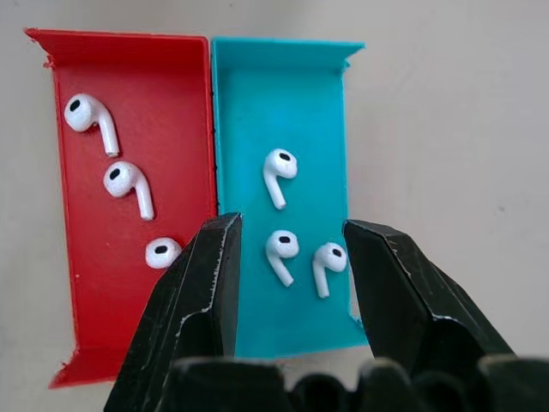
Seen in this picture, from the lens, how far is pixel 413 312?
2.51 inches

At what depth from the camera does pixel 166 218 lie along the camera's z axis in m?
0.18

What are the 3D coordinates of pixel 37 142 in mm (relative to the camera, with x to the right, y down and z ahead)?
(-118, -32, 170)

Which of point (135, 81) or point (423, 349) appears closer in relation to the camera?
point (423, 349)

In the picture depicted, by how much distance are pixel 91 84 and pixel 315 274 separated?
15.6 cm

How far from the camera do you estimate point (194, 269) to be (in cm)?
6.7

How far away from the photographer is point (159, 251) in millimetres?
178

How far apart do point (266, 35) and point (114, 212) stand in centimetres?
12.8

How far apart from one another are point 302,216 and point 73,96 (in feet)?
0.44

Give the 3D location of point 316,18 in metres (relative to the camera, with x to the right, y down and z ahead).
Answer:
(0.027, -0.107, 0.193)

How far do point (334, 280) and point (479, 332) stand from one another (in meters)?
0.14

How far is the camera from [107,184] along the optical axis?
6.73 inches

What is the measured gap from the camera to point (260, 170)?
186 mm

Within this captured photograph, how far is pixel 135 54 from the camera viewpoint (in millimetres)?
157

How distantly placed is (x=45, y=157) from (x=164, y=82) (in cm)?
7.2

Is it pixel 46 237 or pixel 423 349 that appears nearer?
pixel 423 349

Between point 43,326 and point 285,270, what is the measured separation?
0.13 m

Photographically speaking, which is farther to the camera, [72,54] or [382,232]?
[72,54]

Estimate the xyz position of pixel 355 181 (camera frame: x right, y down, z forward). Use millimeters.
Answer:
(51, -14, 202)

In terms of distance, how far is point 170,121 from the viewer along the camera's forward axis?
181 mm

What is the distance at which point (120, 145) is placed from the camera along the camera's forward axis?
0.579 feet
